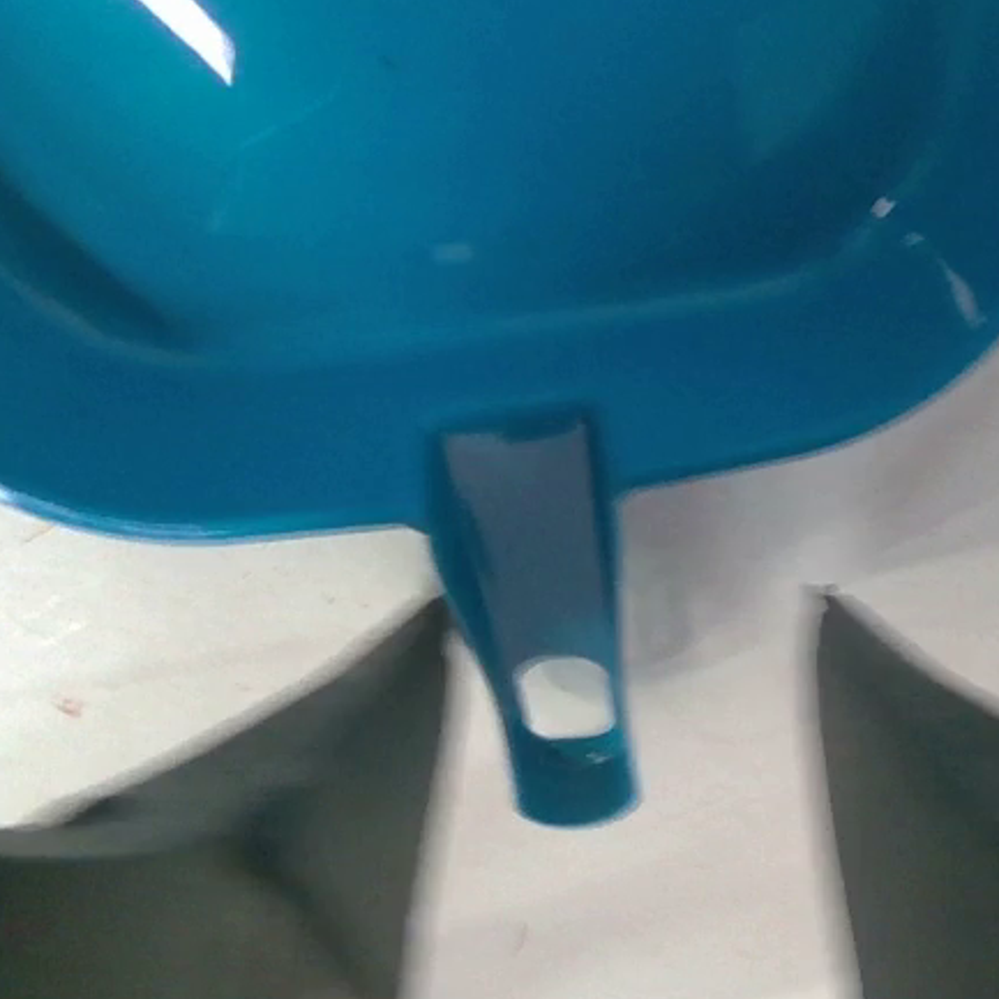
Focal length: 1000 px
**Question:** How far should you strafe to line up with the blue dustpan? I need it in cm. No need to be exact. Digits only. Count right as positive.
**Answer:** -4

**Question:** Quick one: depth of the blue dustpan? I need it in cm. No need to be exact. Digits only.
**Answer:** 11

